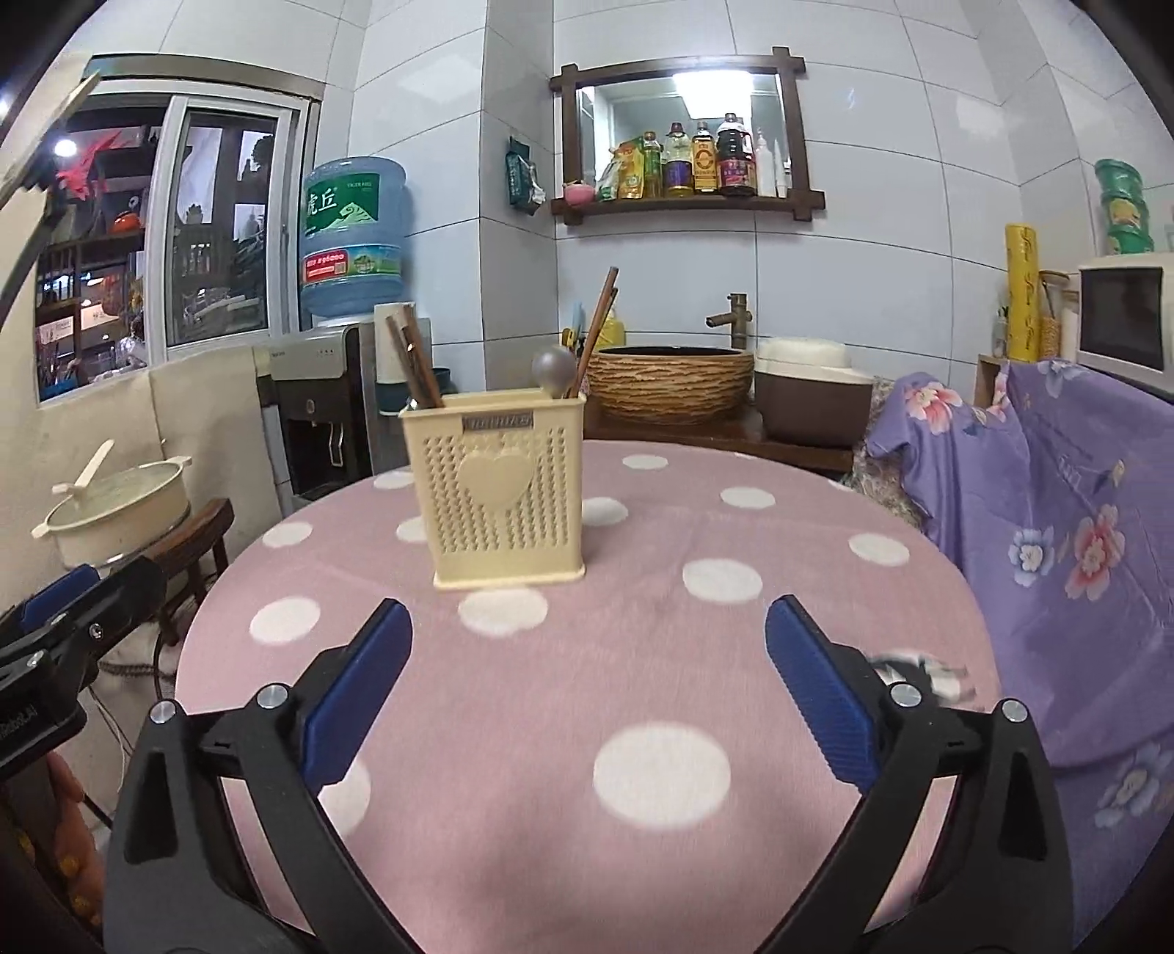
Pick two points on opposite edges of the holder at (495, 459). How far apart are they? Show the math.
Physical size ≈ 13.1 cm
Edges: (417, 494), (581, 482)
Apparent size = √((581 - 417)² + (494 - 482)²) = 164 px
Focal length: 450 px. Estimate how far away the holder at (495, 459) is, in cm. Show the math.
Depth = focal length · physical size / apparent size = 450 · 13.1 / 164 = 35.9 cm
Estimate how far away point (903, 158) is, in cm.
78.5
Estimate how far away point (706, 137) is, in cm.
92.5
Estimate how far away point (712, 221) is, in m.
1.075
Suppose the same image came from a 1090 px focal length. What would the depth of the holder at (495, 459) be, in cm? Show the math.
Depth = focal length · physical size / apparent size = 1090 · 13.1 / 164 = 87.1 cm
